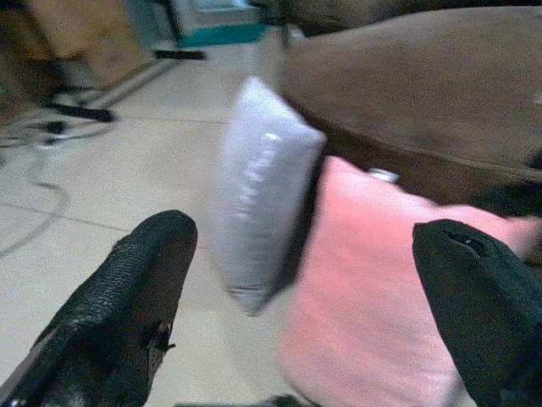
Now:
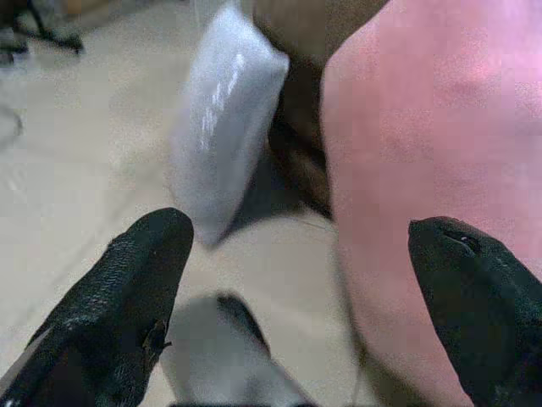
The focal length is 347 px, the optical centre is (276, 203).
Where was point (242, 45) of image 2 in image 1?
[274, 121]
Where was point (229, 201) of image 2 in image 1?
[269, 266]
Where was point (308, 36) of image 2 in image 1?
[337, 107]
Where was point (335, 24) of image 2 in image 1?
[363, 94]
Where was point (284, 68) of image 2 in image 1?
[319, 142]
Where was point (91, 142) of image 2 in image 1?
[130, 211]
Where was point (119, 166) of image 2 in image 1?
hidden
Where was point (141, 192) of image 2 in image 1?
hidden
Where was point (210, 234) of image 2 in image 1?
[252, 300]
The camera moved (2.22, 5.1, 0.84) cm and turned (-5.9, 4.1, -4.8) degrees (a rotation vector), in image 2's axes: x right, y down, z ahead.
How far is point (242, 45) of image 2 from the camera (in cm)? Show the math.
Same point in image 1: (274, 121)
Lens distortion: small
Without the rotation = (274, 121) rotated by (5.9, -4.1, 4.8) degrees = (257, 81)
Parallax in y = 81 - 45 = 36 px
Pixels from centre = 81 - 203 = -122 px
Depth = (focal length * move down - pixels from centre * move ahead) / parallax = (347 * 5.1 - (-122) * 0.84) / 36 = (1769.7 - (-102.48)) / 36 = 1872.18 / 36 = 52.0 cm
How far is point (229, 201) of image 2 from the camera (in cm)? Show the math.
Same point in image 1: (269, 266)
Lens distortion: small
Without the rotation = (269, 266) rotated by (5.9, -4.1, 4.8) degrees = (241, 228)
Parallax in y = 228 - 201 = 27 px
Pixels from centre = 228 - 203 = 25 px
Depth = (focal length * move down - pixels from centre * move ahead) / parallax = (347 * 5.1 - 25 * 0.84) / 27 = (1769.7 - 21) / 27 = 1748.7 / 27 = 64.8 cm
